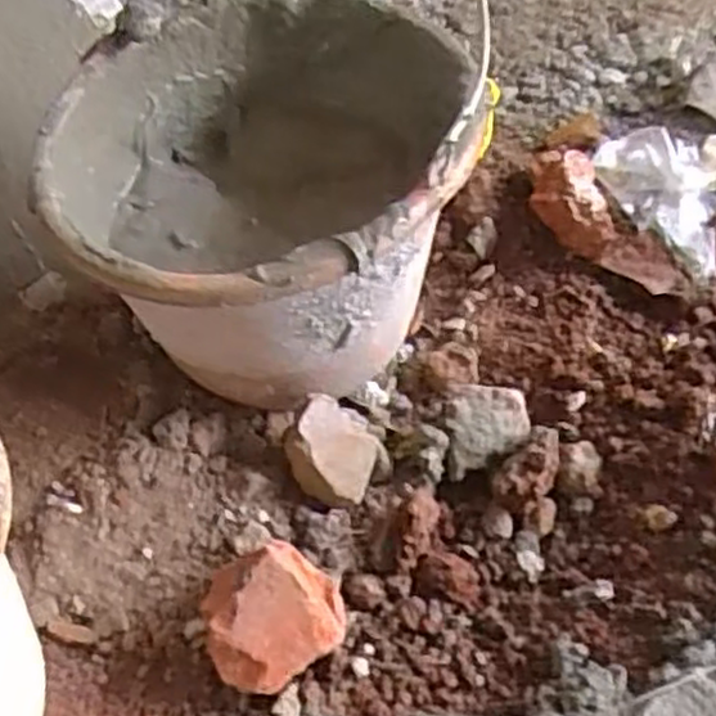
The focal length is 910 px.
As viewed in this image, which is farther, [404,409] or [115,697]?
[404,409]

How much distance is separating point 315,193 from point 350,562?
255 mm

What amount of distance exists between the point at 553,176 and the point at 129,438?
15.51 inches

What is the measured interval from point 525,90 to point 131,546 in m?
0.592

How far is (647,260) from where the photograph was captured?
2.367ft

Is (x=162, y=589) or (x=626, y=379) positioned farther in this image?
(x=626, y=379)

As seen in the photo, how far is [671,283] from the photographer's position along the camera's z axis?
69.6 cm

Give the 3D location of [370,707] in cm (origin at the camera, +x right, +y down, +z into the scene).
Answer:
(0.7, 20.1, 52.3)

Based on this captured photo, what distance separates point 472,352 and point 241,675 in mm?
291

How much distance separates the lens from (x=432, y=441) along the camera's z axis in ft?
2.009

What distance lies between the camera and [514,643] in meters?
0.545

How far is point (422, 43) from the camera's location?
610 millimetres

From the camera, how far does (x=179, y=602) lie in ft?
1.877

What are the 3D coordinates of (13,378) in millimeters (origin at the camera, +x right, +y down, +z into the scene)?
(-252, 15, 667)

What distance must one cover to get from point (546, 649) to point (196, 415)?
11.10 inches

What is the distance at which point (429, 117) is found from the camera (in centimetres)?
61.9

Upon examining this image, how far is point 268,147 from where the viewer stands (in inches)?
26.99

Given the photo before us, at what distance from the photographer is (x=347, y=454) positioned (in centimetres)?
59.8

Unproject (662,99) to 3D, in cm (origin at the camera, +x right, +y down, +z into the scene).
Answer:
(29.4, -24.9, 86.6)

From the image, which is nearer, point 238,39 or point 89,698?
point 89,698

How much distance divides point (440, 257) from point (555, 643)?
0.333 metres

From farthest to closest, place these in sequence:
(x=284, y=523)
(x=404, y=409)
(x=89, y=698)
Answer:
1. (x=404, y=409)
2. (x=284, y=523)
3. (x=89, y=698)

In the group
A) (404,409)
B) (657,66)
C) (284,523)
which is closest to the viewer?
(284,523)
